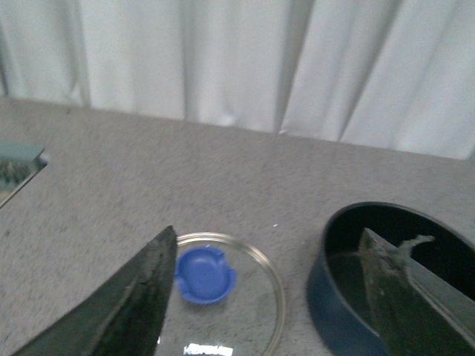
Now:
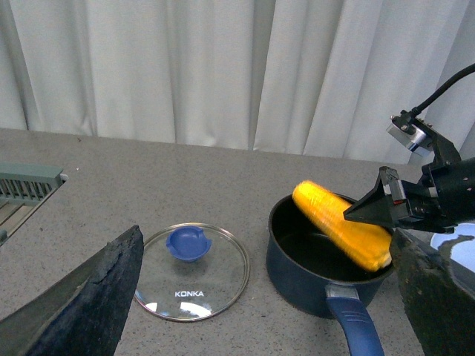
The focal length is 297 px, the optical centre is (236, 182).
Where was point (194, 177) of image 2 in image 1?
[207, 167]
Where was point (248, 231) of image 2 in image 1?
[279, 246]
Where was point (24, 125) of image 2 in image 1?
[2, 89]
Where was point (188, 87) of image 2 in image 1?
[204, 50]
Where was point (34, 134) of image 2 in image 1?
[13, 102]
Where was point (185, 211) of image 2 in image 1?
[196, 213]
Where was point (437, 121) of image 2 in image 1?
out of view
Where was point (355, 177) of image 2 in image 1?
[407, 175]
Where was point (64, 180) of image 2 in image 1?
[44, 164]
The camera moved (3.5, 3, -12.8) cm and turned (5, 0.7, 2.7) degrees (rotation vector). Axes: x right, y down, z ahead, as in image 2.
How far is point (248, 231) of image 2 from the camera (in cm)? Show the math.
Same point in image 1: (279, 246)
Lens distortion: small
With the camera's turn undone = (279, 246) rotated by (-5, -0.7, -2.7) degrees = (280, 271)
Shift in y = 271 - 231 = 40 px
Pixels from centre = 271 - 182 = 89 px
Depth = (focal length * move down - pixels from centre * move ahead) / shift = (297 * 3 - 89 * (-12.8)) / 40 = (891 - (-1139.2)) / 40 = 2030.2 / 40 = 50.8 cm
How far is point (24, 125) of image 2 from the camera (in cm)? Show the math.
Same point in image 1: (2, 89)
Lens distortion: small
With the camera's turn undone = (2, 89) rotated by (-5, -0.7, -2.7) degrees = (-2, 127)
Shift in x = -2 - 24 = -26 px
Pixels from centre = -2 - 236 = -238 px
Depth = (focal length * move right - pixels from centre * move ahead) / shift = (297 * 3.5 - (-238) * (-12.8)) / (-26) = (1039.5 - 3046.4) / (-26) = -2006.9 / (-26) = 77.2 cm
